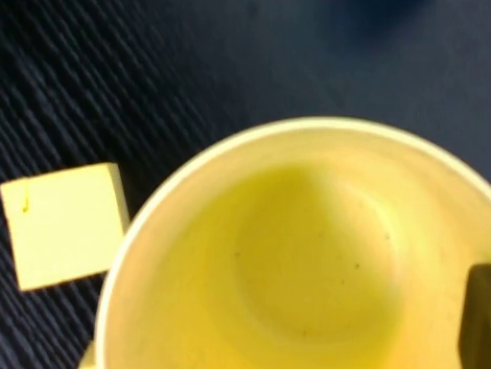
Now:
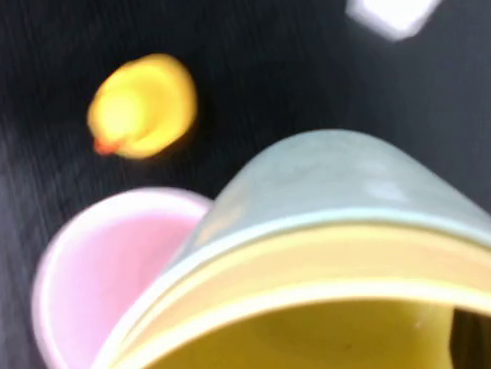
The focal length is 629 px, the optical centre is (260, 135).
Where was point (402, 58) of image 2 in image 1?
out of view
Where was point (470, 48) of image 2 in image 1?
out of view
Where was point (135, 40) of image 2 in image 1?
out of view
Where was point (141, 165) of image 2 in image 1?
out of view
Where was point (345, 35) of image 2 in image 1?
out of view
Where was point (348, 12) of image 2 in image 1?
out of view
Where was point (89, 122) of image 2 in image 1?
out of view
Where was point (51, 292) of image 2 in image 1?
out of view
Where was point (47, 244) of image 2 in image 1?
out of view
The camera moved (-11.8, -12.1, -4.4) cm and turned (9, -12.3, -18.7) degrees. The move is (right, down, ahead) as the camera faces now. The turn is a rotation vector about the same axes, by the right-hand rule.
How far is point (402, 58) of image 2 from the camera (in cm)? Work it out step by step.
Match in image 1: out of view, so can't triangulate
Estimated depth ≈ 37.4 cm
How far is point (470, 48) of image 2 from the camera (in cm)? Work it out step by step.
Match in image 1: out of view, so can't triangulate
Estimated depth ≈ 37.4 cm
